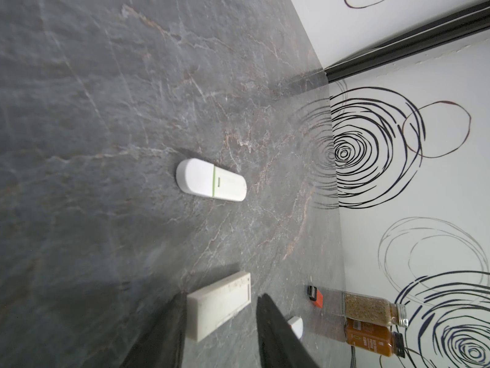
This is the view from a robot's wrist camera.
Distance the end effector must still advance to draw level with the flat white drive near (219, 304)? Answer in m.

0.008 metres

